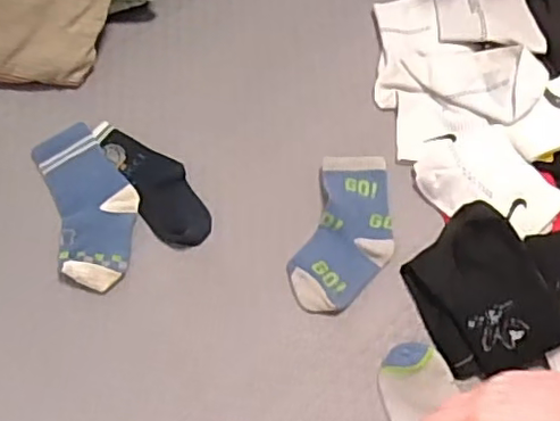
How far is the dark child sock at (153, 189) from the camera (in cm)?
66.0
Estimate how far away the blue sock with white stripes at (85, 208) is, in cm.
64.2
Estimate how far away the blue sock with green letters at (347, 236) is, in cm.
63.3
